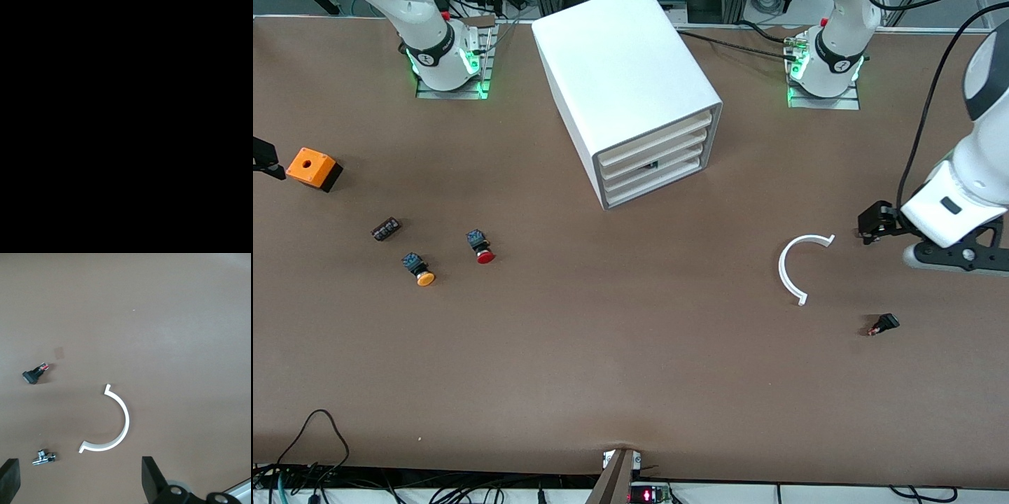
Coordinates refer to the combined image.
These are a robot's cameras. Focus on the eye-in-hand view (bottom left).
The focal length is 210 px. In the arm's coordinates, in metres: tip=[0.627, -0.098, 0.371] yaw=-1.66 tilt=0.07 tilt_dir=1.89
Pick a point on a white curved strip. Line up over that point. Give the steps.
White curved strip: at (127, 424)
Where the gripper would land: (100, 390)
Gap right in the image: about 0.067 m
Gap up in the image: about -0.085 m
Image right, in the arm's axes = (cos(yaw), sin(yaw)) = (cos(-1.66), sin(-1.66)) = (-0.089, -0.996)
Image up, in the arm's axes = (-sin(yaw), cos(yaw)) = (0.996, -0.089)
Move = gap right * image right + gap up * image up = 0.067 * (-0.089, -0.996) + (-0.085) * (0.996, -0.089) = (-0.091, -0.059) m
Goal = tip + move = (0.627, -0.098) + (-0.091, -0.059) = (0.536, -0.157) m
Length of the move = sqrt((-0.091)^2 + (-0.059)^2) = 0.108 m
Lined up already (within 0.02 m)? 0.108 >= 0.02, so no
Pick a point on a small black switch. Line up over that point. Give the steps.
Small black switch: at (35, 375)
Where the gripper would land: (100, 390)
Gap right in the image: about -0.161 m
Gap up in the image: about 0.044 m
Image right, in the arm's axes = (cos(yaw), sin(yaw)) = (cos(-1.66), sin(-1.66)) = (-0.089, -0.996)
Image up, in the arm's axes = (-sin(yaw), cos(yaw)) = (0.996, -0.089)
Move = gap right * image right + gap up * image up = -0.161 * (-0.089, -0.996) + 0.044 * (0.996, -0.089) = (0.058, 0.156) m
Goal = tip + move = (0.627, -0.098) + (0.058, 0.156) = (0.685, 0.058) m
Length of the move = sqrt(0.058^2 + 0.156^2) = 0.166 m
Lined up already (within 0.02 m)? 0.166 >= 0.02, so no
